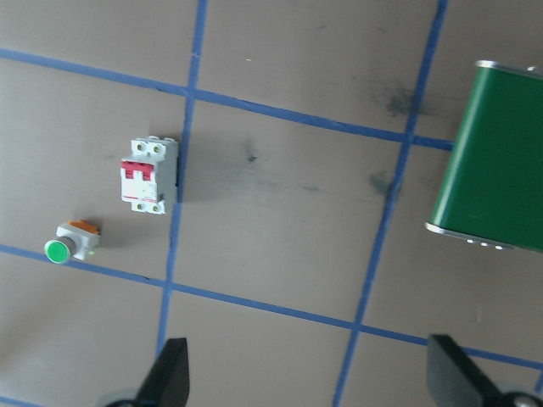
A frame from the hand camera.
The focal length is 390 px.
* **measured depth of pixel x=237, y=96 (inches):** 17.0
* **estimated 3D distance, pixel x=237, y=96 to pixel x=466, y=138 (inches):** 9.3
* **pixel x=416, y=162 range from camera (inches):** 17.1
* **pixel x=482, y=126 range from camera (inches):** 13.9
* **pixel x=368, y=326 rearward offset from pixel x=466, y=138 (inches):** 5.1
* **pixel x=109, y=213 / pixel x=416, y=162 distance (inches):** 14.4
